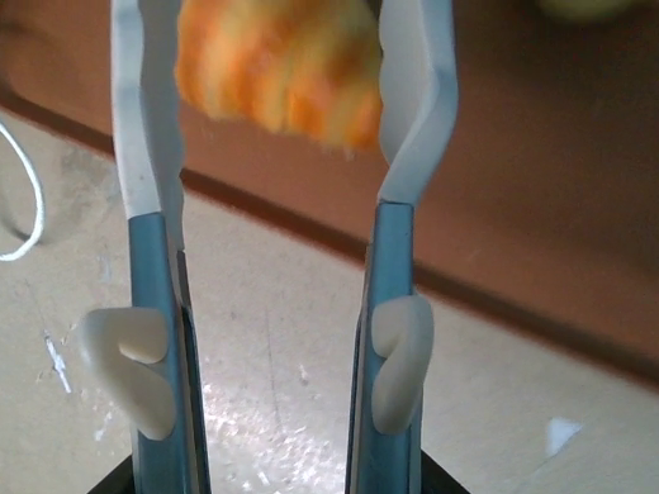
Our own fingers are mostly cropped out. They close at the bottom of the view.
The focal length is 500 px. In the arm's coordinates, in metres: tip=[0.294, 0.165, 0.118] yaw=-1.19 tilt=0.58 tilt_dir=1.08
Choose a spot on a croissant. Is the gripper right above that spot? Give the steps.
Croissant: pixel (289, 66)
Where the gripper would land: (276, 470)
Gap right in the image: about -0.023 m (as if seen from straight overhead; perspective puts the point's pixel right of the landing spot)
Gap up in the image: about 0.106 m
Image right, in the arm's axes = (cos(yaw), sin(yaw)) = (cos(-1.19), sin(-1.19)) = (0.372, -0.928)
Image up, in the arm's axes = (-sin(yaw), cos(yaw)) = (0.928, 0.372)
Move = gap right * image right + gap up * image up = -0.023 * (0.372, -0.928) + 0.106 * (0.928, 0.372) = (0.090, 0.061) m
New position = tip + move = (0.294, 0.165) + (0.090, 0.061) = (0.384, 0.226) m
Distance to move = sqrt(0.090^2 + 0.061^2) = 0.109 m
Lined up (within 0.02 m)? 0.109 >= 0.02, so no
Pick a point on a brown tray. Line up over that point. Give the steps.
Brown tray: pixel (545, 231)
Where the gripper would land: (276, 470)
Gap right in the image: about 0.055 m
Gap up in the image: about 0.052 m
Image right, in the arm's axes = (cos(yaw), sin(yaw)) = (cos(-1.19), sin(-1.19)) = (0.372, -0.928)
Image up, in the arm's axes = (-sin(yaw), cos(yaw)) = (0.928, 0.372)
Move = gap right * image right + gap up * image up = 0.055 * (0.372, -0.928) + 0.052 * (0.928, 0.372) = (0.069, -0.032) m
New position = tip + move = (0.294, 0.165) + (0.069, -0.032) = (0.363, 0.133) m
Distance to move = sqrt(0.069^2 + (-0.032)^2) = 0.076 m
Lined up before the move (within 0.02 m)? 0.076 >= 0.02, so no
